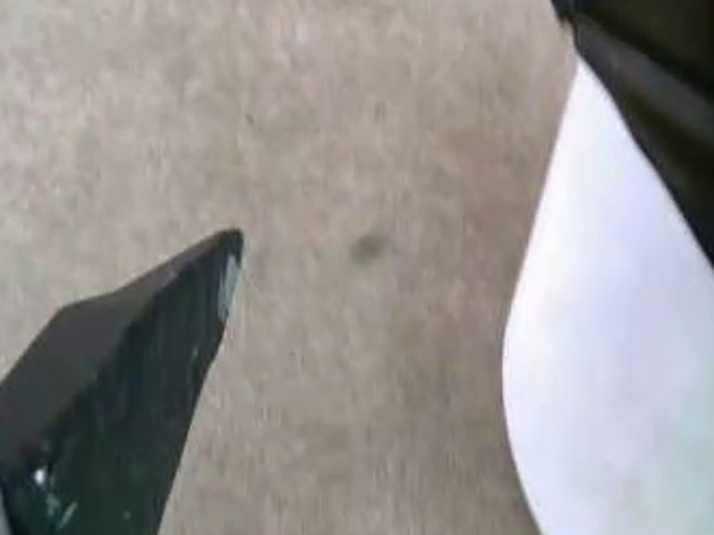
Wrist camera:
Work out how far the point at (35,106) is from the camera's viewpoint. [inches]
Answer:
14.7 inches.
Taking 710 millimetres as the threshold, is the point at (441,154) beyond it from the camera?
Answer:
no
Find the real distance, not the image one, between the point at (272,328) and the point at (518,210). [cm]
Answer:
Around 15.1 centimetres, point to point.
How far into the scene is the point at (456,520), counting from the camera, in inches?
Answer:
It's about 11.2 inches away.
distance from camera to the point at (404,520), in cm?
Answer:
About 28.2 centimetres from the camera.
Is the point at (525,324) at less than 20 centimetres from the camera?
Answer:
no
